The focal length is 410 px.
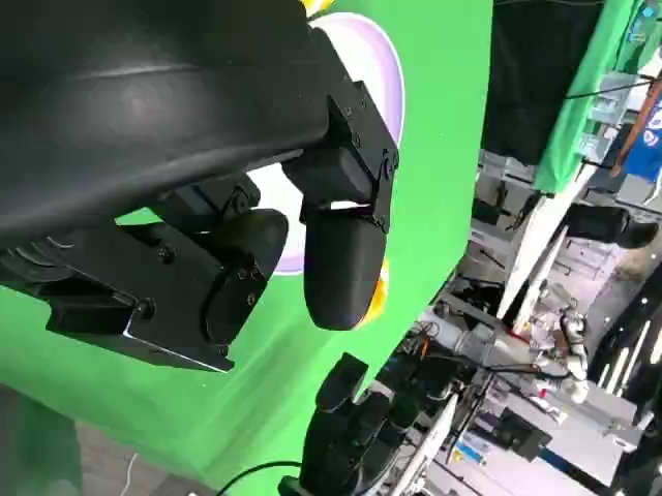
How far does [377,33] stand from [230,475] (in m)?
0.44

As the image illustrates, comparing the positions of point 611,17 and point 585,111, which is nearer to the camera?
point 611,17

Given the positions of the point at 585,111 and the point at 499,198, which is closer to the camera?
the point at 585,111

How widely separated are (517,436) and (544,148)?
2.50m

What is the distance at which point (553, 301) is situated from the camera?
8.818 feet

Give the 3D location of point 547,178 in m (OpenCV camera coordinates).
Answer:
(0.503, -0.171, 0.966)

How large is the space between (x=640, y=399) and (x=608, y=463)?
64.2 cm

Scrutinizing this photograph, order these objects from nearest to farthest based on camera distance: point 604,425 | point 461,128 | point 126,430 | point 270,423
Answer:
point 126,430
point 270,423
point 461,128
point 604,425

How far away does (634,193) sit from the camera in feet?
3.73

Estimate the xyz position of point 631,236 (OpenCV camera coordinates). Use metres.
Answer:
(1.861, -0.086, 2.544)

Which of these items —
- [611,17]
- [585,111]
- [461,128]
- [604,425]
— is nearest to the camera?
[461,128]

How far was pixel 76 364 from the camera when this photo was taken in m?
0.23

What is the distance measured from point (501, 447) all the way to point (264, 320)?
9.916ft

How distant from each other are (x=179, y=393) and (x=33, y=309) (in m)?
0.14

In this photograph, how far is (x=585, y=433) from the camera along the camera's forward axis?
2801 millimetres

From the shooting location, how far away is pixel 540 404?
9.178 feet

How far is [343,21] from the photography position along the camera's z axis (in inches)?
10.74

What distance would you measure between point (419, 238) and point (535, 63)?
1.706ft

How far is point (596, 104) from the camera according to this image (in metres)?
0.84

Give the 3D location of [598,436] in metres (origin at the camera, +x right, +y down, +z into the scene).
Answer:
(1.804, 1.297, 2.776)

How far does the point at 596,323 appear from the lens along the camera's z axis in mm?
3431

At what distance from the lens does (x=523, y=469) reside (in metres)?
2.84

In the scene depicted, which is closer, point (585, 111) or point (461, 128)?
point (461, 128)
